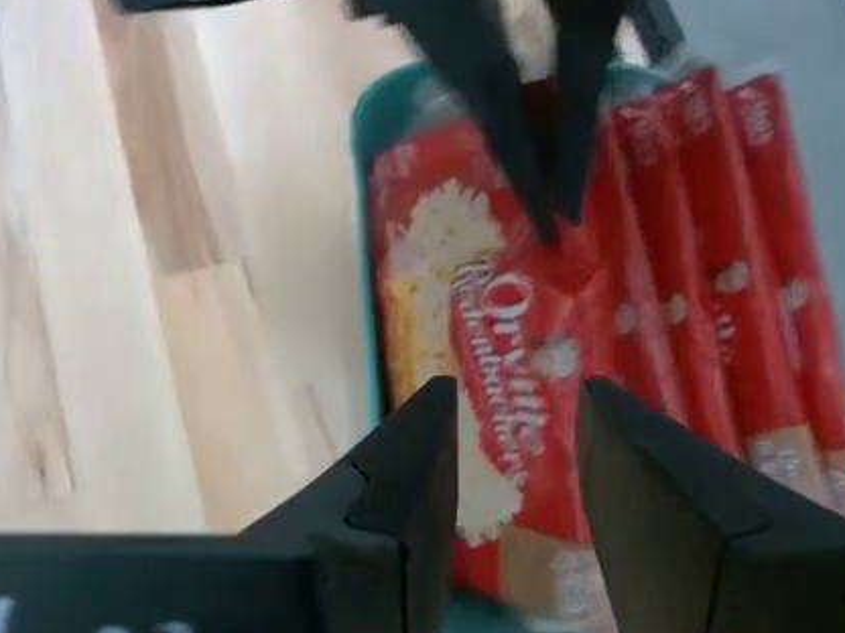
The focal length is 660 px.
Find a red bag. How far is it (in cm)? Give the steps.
Position in the image: (781, 453)
Opposite edges: (711, 298), (772, 283)
Span in pixels = √((772 - 711)² + (298 - 283)²) = 63 px
Physical span ≈ 1.9 cm
Distance from the camera = focal length · physical span / span in pixels = 660 · 1.9 / 63 = 19.9 cm
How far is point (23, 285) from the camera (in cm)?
27.3
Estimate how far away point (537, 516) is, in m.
0.19
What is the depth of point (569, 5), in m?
0.15
